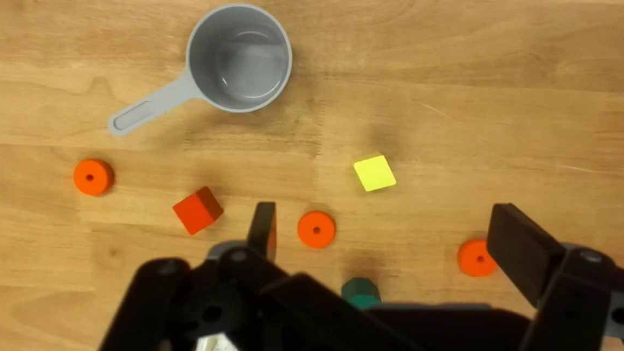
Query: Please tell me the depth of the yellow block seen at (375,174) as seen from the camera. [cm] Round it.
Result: 35 centimetres
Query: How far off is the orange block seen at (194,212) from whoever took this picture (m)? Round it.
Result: 0.37 metres
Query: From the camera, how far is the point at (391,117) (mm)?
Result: 378 millimetres
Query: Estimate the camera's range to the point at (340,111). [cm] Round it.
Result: 38 centimetres
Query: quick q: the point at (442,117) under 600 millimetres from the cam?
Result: yes
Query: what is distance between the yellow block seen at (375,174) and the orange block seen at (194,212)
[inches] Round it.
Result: 7 inches
